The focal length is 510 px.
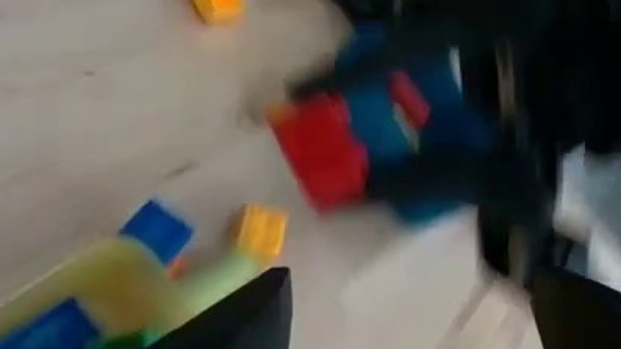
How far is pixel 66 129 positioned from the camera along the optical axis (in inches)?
13.26

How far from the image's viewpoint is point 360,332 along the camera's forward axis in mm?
380

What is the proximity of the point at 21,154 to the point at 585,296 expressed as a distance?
12.56 inches

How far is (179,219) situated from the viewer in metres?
0.298

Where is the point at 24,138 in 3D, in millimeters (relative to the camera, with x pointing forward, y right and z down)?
(320, -169, -21)

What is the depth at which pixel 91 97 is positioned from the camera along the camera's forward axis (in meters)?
0.356

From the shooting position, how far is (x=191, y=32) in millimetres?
434

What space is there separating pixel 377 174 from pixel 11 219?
0.744 feet

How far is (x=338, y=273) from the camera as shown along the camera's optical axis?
0.396m

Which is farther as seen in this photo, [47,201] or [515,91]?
[47,201]

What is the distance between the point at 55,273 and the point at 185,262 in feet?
0.247

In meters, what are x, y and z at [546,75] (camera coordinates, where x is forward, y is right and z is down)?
(0.173, 0.083, -0.035)

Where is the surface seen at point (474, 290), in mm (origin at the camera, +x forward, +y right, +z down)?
(475, 160, 113)

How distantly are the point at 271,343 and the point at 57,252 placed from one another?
0.821 ft

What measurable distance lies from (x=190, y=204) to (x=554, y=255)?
242 millimetres

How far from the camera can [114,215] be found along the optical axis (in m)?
0.325

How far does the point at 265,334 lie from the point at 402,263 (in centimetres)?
36.8

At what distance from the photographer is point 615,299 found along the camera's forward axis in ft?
0.259

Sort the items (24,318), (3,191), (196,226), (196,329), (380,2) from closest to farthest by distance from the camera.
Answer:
(196,329) → (24,318) → (3,191) → (196,226) → (380,2)

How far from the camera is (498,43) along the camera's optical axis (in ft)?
0.522

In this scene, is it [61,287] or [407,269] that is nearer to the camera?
[61,287]

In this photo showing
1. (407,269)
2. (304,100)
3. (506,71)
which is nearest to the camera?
(304,100)

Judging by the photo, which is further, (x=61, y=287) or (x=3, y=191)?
(x=3, y=191)
